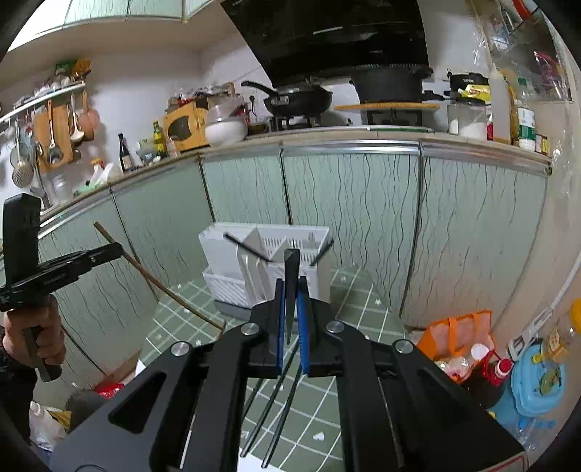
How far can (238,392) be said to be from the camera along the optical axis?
51 millimetres

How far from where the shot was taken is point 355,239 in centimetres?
73.1

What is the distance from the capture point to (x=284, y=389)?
0.968 ft

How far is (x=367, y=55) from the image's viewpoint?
779 millimetres

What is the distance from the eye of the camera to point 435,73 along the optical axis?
0.703 metres

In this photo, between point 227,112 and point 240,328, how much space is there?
3.102ft

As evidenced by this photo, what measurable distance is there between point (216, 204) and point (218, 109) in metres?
0.451

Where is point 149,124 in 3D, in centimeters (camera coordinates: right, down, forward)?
(-91.6, -71.2, 114.5)

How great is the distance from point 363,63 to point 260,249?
1060mm

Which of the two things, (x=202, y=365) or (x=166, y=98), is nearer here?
(x=202, y=365)

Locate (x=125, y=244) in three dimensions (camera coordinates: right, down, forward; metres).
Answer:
(-0.633, 0.050, 0.704)

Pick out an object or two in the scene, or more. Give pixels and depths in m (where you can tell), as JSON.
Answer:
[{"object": "blue toy", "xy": [537, 381]}, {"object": "green checked table", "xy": [348, 312], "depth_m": 0.432}, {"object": "black chopstick", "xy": [291, 264], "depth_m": 0.110}, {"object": "white utensil holder", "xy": [221, 254], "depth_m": 0.407}, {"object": "orange bag", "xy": [457, 337], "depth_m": 0.475}]

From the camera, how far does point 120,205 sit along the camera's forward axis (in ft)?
2.178

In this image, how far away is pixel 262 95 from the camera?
126.3cm

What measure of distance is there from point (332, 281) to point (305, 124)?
79.2 cm

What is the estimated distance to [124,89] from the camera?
2.984 feet

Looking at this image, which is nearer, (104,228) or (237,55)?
(104,228)
